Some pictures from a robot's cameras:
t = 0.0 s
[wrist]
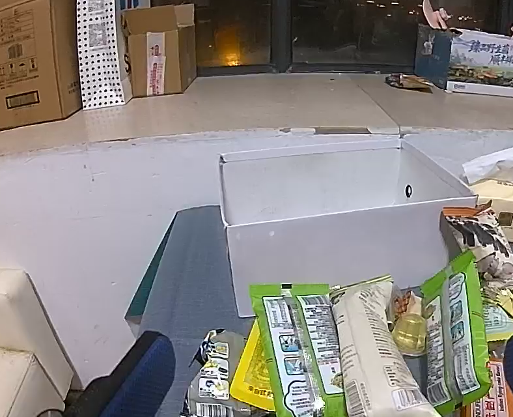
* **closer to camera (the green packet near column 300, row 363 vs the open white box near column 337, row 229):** the green packet
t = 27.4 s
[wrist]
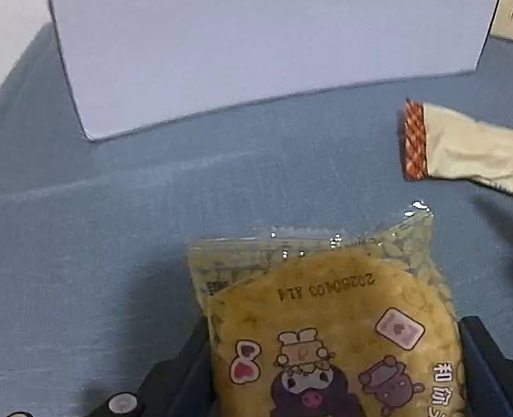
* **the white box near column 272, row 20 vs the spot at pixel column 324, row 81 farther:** the spot at pixel column 324, row 81
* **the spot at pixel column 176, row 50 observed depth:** 195 millimeters
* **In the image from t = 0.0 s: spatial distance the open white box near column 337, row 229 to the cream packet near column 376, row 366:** 158 millimeters
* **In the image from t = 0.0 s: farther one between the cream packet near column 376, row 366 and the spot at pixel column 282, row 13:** the spot at pixel column 282, row 13
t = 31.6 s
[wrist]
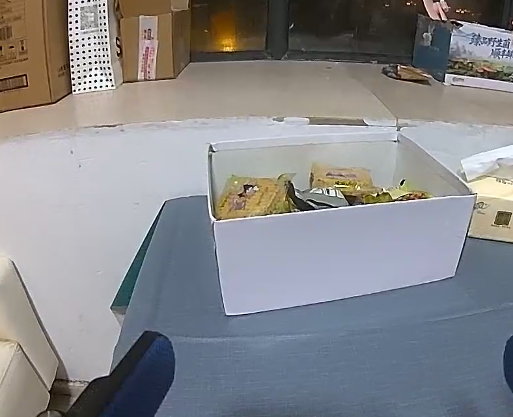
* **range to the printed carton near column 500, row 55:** 799 millimeters
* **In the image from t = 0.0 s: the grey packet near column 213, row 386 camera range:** 311 millimeters
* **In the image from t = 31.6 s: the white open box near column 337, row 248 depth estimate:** 398 millimeters
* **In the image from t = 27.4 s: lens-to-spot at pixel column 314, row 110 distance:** 229 millimeters
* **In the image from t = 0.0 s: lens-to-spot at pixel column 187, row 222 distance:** 644 millimeters
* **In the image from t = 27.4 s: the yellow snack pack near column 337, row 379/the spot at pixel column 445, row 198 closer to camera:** the yellow snack pack near column 337, row 379
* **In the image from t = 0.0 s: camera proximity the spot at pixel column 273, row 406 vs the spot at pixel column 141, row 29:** the spot at pixel column 273, row 406
